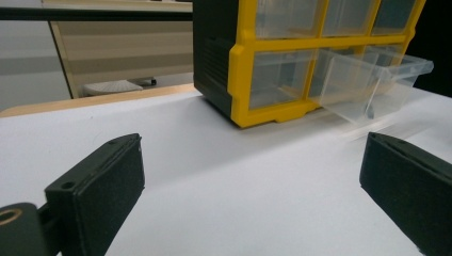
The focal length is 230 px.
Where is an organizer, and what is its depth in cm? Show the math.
Location: (294, 56)
Edge pixels: (194, 63), (432, 63)
Span in pixels = 432 − 194 = 238 px
True span ≈ 34.2 cm
Distance from the camera = focal length × true span ÷ span in pixels = 230 × 34.2 ÷ 238 = 33.1 cm
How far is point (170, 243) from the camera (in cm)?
17.7
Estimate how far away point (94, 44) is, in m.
1.192
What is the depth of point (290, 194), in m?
0.228
